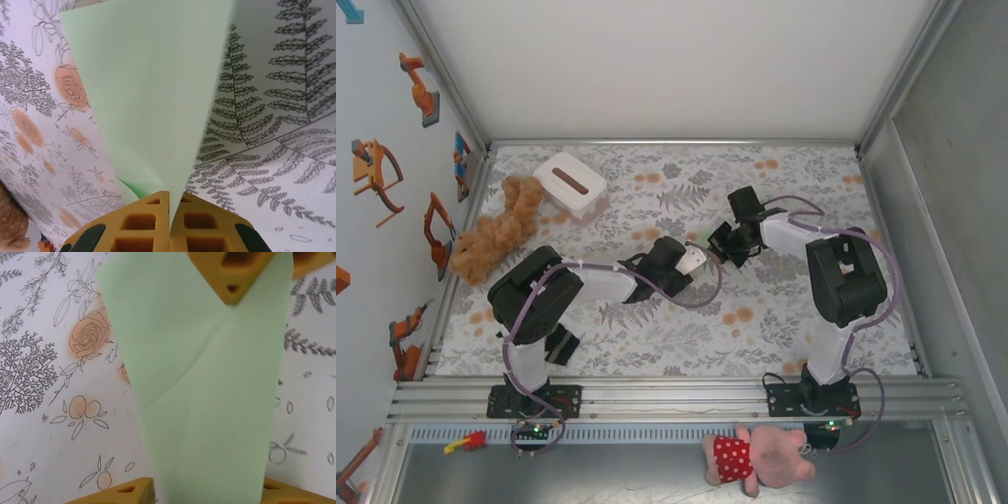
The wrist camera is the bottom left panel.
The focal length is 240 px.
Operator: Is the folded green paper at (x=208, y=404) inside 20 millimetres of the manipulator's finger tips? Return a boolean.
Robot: False
